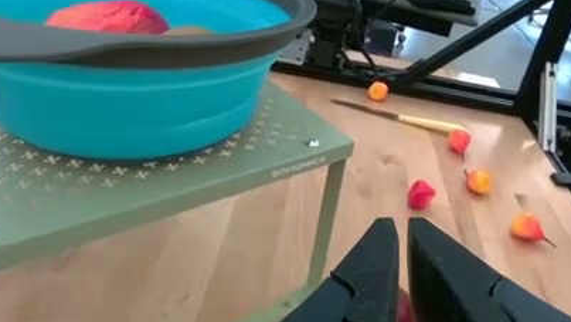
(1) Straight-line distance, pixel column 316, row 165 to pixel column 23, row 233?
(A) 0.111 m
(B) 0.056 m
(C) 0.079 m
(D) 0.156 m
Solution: D
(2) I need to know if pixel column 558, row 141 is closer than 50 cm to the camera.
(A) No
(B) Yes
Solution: A
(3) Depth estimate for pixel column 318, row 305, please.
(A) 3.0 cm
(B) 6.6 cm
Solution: B
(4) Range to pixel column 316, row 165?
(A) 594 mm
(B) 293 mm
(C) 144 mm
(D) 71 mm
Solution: B
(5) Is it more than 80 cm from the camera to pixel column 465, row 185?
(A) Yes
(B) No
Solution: B
